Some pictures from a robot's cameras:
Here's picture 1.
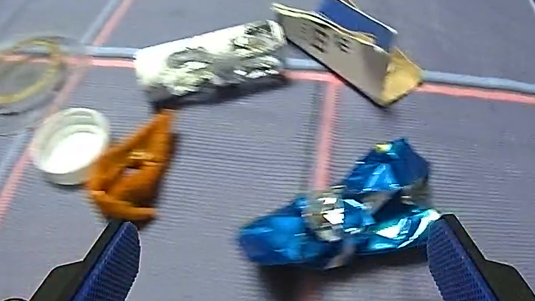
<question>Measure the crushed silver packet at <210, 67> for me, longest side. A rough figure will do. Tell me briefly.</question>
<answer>close to 8 centimetres</answer>
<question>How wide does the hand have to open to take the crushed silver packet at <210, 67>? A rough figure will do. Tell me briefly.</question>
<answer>Around 3 centimetres across.</answer>
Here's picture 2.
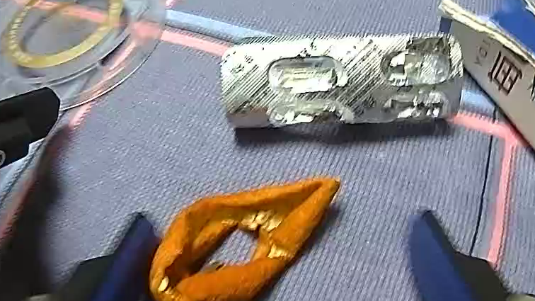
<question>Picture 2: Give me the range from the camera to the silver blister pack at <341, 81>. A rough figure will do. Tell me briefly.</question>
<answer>Roughly 13 centimetres from the viewpoint.</answer>
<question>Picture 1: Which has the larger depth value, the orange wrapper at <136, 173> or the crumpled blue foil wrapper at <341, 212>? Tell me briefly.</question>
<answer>Looks like the orange wrapper.</answer>
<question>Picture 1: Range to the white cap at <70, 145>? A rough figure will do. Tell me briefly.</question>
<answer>20 centimetres, roughly.</answer>
